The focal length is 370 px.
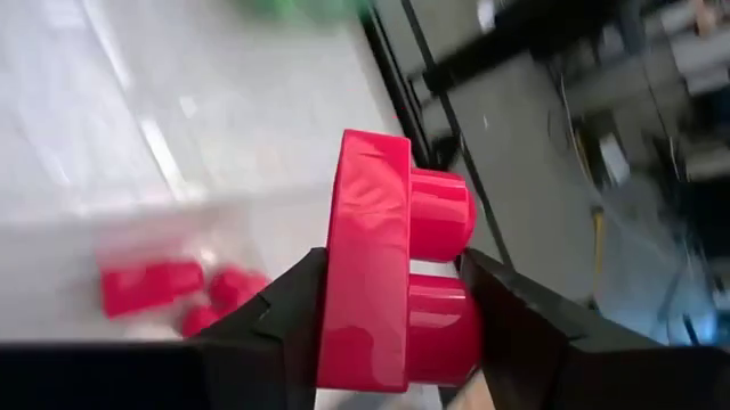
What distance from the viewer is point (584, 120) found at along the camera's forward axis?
2.600 m

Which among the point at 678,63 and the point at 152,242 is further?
the point at 678,63

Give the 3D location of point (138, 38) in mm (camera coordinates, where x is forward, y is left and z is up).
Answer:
(287, 177, 131)

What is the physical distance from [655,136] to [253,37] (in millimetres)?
3512

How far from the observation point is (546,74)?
245.9cm

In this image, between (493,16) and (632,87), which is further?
(632,87)

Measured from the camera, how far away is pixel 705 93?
8.847 ft

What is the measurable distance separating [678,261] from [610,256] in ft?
4.452

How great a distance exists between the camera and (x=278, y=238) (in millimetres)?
325

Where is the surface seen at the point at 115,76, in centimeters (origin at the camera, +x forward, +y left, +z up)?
(27.2, 18.6, 9.6)

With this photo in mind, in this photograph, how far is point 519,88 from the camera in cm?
220.6

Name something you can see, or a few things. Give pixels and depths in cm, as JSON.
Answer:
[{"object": "stud tops", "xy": [456, 330], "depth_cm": 8.3}, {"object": "two-stud red block", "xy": [388, 279], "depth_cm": 8.2}]

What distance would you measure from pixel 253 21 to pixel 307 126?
0.111 m

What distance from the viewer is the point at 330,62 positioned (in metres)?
0.393

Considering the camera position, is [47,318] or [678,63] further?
[678,63]

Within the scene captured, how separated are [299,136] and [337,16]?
153mm

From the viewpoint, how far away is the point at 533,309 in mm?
70

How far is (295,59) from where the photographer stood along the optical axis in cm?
36.9
